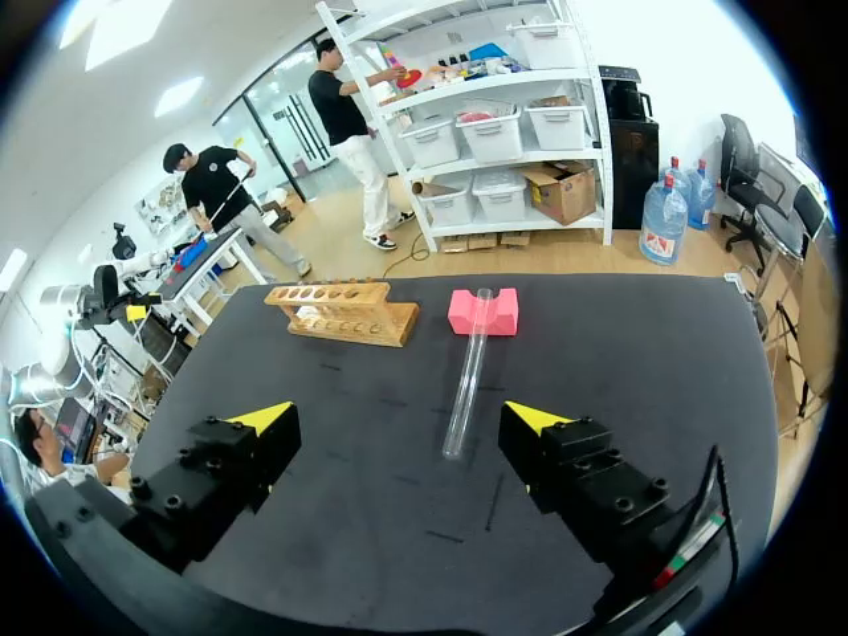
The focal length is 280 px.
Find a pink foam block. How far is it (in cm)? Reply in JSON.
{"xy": [501, 312], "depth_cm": 30.0}
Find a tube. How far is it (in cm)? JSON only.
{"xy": [464, 404], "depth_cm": 26.9}
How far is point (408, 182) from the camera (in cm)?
150.8
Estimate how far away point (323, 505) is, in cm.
24.6
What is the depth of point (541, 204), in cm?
139.7
